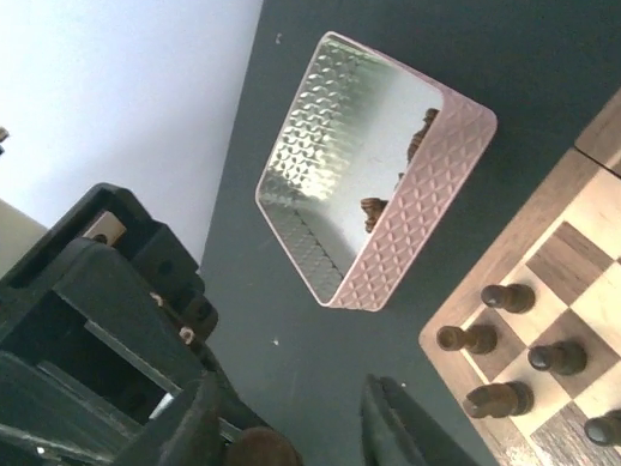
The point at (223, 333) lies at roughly 60 cm from the camera.
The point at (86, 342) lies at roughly 14 cm from the camera.
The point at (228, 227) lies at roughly 63 cm from the camera.
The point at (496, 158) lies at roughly 30 cm from the camera.
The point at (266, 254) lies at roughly 53 cm from the camera.
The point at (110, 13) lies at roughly 61 cm from the camera.
